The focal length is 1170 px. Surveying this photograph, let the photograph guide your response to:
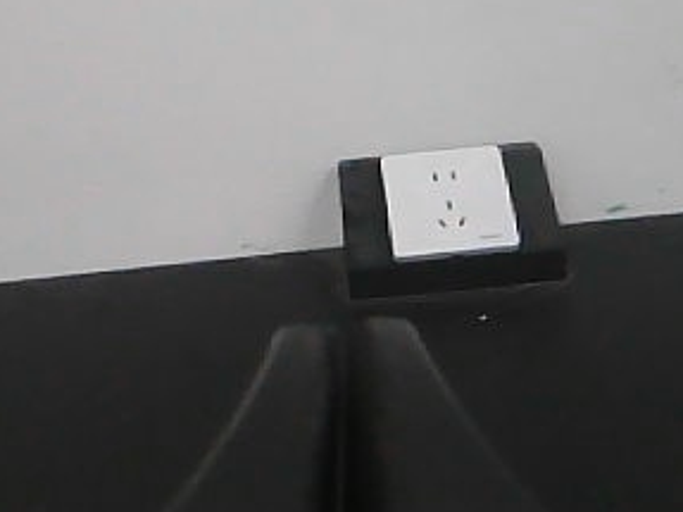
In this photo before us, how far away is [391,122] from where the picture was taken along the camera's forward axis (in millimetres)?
830

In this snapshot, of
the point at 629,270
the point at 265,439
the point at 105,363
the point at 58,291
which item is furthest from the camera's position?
the point at 58,291

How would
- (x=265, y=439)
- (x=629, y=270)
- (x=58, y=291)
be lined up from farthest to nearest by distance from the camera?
(x=58, y=291), (x=629, y=270), (x=265, y=439)

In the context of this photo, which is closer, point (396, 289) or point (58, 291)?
point (396, 289)

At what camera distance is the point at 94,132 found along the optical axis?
82.3 cm

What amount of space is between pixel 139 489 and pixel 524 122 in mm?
384

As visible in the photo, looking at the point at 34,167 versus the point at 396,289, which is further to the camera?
the point at 34,167

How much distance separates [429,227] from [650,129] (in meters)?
0.188

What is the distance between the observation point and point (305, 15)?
31.25 inches

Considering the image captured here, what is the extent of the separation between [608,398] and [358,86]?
0.946 ft

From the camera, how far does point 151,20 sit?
31.09 inches

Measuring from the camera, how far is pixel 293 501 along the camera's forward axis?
0.084 meters

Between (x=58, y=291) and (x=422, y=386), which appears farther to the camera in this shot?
(x=58, y=291)

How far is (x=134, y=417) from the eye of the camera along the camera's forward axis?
681 mm

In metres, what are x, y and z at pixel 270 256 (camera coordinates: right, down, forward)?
(-0.053, 0.000, 0.860)

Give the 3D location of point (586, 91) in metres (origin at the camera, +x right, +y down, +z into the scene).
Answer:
(0.175, -0.117, 0.827)

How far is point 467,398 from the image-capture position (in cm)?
66.7

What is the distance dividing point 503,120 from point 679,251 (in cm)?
15.1

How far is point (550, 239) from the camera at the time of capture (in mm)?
782

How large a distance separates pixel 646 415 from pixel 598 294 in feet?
0.459

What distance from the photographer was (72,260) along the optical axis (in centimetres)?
86.3

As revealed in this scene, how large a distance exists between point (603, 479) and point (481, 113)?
32.0 cm

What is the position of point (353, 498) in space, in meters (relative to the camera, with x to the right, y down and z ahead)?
(0.001, 0.021, 0.105)
